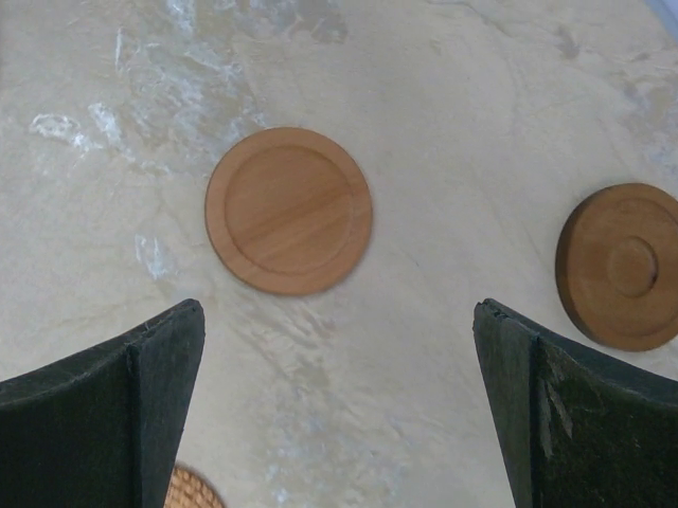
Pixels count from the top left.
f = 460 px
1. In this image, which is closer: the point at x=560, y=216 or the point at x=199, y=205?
point at x=199, y=205
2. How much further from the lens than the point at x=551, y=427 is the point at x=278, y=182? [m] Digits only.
0.152
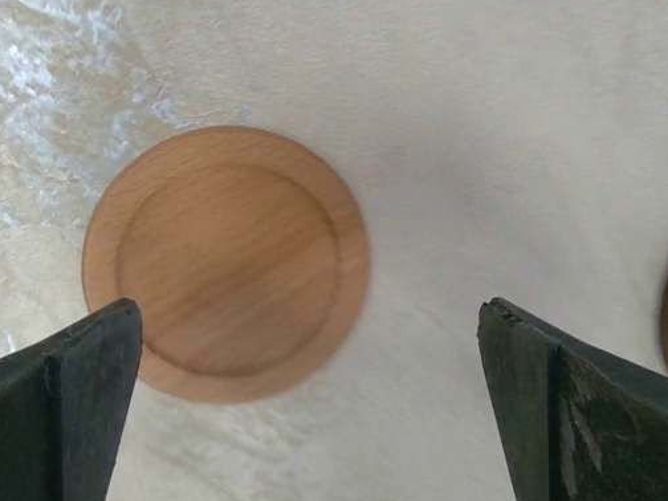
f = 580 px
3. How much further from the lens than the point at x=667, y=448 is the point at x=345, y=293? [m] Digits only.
0.121
